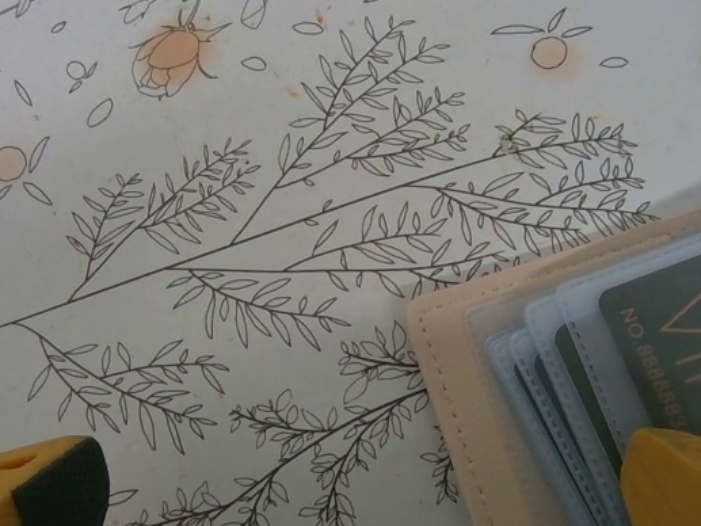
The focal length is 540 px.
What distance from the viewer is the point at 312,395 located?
0.12 m

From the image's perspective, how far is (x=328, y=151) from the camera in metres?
0.12

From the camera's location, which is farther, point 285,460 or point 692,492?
point 285,460

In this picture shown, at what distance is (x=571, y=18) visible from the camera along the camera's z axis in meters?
0.12

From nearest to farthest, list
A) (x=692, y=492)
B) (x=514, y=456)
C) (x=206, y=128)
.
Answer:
(x=692, y=492)
(x=514, y=456)
(x=206, y=128)

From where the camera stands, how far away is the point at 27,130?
5.18 inches

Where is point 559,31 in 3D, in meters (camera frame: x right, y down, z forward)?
(0.049, -0.054, 0.124)

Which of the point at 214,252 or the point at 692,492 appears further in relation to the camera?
the point at 214,252

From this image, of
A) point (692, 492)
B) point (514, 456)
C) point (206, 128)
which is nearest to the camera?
point (692, 492)

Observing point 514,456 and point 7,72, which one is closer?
point 514,456

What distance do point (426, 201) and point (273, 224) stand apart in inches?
1.38

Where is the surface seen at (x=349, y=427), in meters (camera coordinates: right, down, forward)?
(0.000, 0.035, 0.113)

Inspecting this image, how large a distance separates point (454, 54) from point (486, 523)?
0.10 metres

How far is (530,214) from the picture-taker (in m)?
0.12

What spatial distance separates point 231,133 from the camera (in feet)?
0.42

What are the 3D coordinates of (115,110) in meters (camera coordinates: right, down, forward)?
(-0.058, -0.038, 0.131)

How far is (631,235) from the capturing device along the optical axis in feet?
0.38

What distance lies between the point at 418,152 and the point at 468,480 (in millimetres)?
71

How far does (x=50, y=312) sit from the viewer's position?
123 millimetres

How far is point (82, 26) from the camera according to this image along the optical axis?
0.444 ft

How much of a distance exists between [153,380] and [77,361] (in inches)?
0.74

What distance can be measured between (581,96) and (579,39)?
0.01m

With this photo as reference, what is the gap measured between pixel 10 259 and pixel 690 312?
14.8 cm
